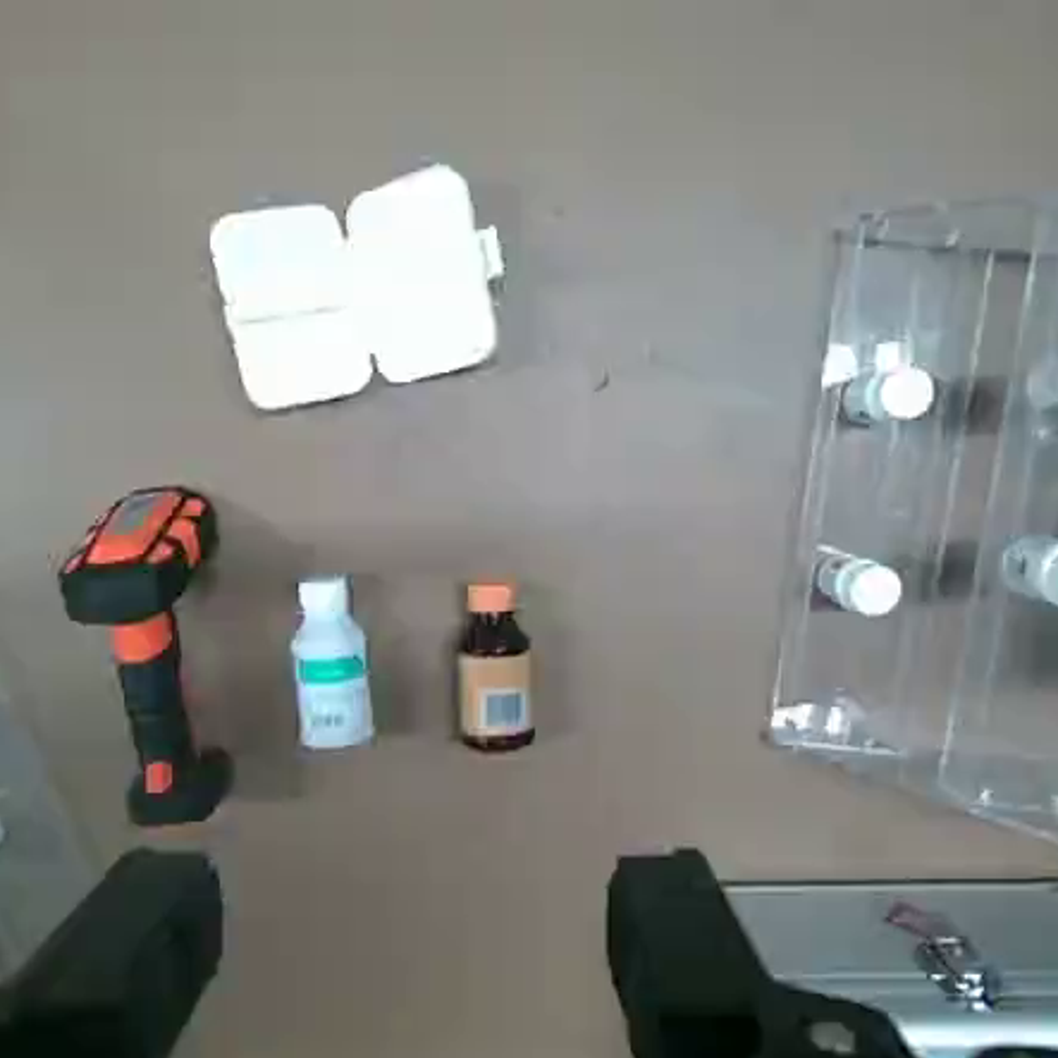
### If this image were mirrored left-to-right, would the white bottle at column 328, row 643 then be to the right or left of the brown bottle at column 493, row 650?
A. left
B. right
B

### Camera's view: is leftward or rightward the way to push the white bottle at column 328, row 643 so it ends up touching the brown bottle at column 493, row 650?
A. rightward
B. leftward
A

